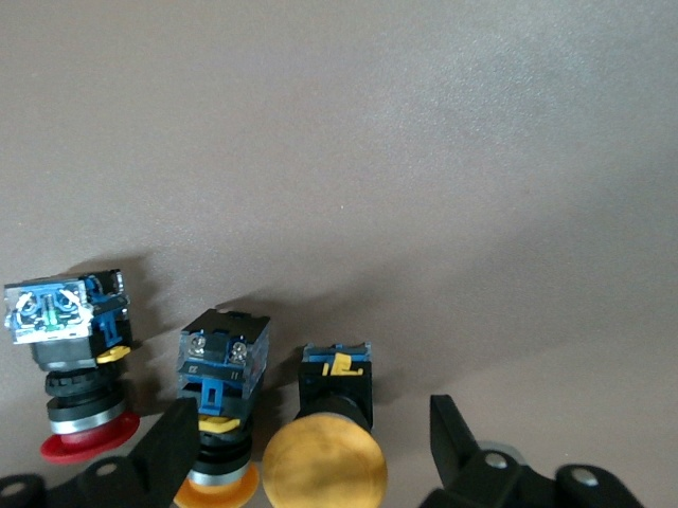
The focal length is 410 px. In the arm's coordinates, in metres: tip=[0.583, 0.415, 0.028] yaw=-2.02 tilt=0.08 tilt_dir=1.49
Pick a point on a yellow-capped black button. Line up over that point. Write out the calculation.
Yellow-capped black button: pixel (323, 455)
Where the gripper would land: (314, 404)
Error right in the picture: about 0.009 m
Error up in the picture: about 0.007 m, after correcting for the viewing angle (in raw pixels, the point is below the landing spot)
Picture right, in the arm's axes = (cos(yaw), sin(yaw)) = (cos(-2.02), sin(-2.02)) = (-0.434, -0.901)
Picture up, in the arm's axes = (-sin(yaw), cos(yaw)) = (0.901, -0.434)
Move = error right * picture right + error up * picture up = 0.009 * (-0.434, -0.901) + 0.007 * (0.901, -0.434) = (0.002, -0.011) m
Goal = tip + move = (0.583, 0.415) + (0.002, -0.011) = (0.585, 0.404) m
Distance to move = sqrt(0.002^2 + (-0.011)^2) = 0.011 m
Lined up before moving (within 0.02 m)? 0.011 < 0.02, so yes
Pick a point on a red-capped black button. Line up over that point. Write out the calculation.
Red-capped black button: pixel (70, 369)
Where the gripper would land: (314, 404)
Error right in the picture: about -0.102 m
Error up in the picture: about 0.013 m
Picture right, in the arm's axes = (cos(yaw), sin(yaw)) = (cos(-2.02), sin(-2.02)) = (-0.434, -0.901)
Picture up, in the arm's axes = (-sin(yaw), cos(yaw)) = (0.901, -0.434)
Move = error right * picture right + error up * picture up = -0.102 * (-0.434, -0.901) + 0.013 * (0.901, -0.434) = (0.056, 0.086) m
Goal = tip + move = (0.583, 0.415) + (0.056, 0.086) = (0.639, 0.501) m
Distance to move = sqrt(0.056^2 + 0.086^2) = 0.103 m
Lined up before moving (within 0.02 m)? 0.103 >= 0.02, so no
